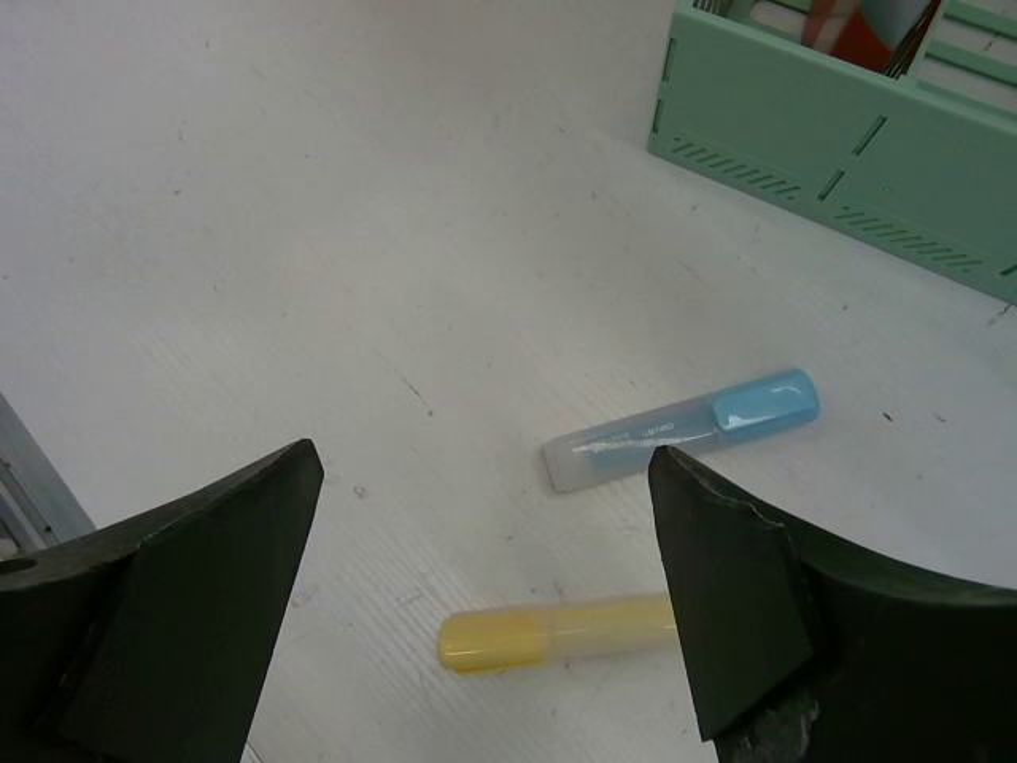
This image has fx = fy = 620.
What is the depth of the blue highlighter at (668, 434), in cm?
25.9
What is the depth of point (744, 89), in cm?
23.7
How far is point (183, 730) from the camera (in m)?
0.090
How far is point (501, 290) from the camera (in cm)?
29.7
